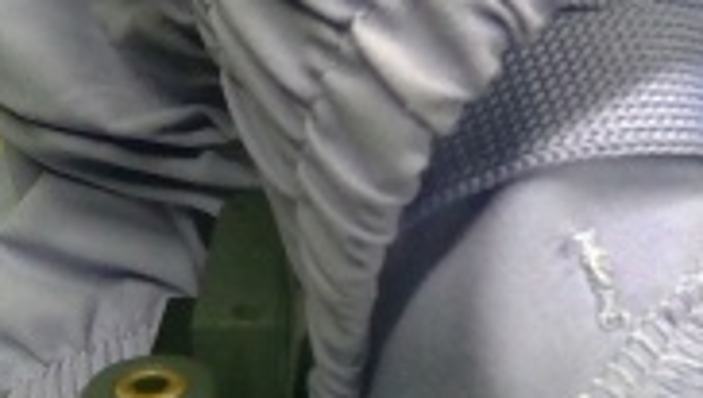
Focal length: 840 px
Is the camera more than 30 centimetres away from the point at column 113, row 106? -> No
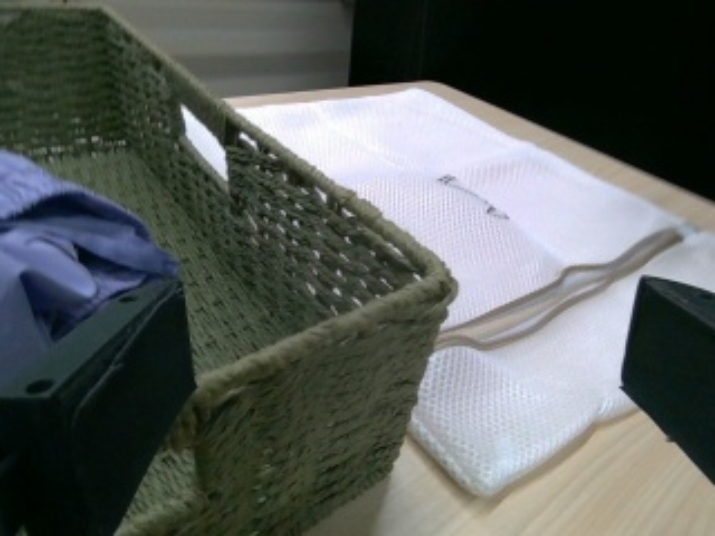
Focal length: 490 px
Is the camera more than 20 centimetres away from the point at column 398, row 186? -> Yes
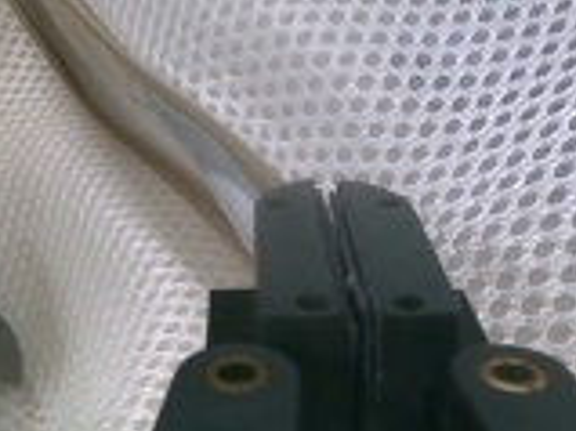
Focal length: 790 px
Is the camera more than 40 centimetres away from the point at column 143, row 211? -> No
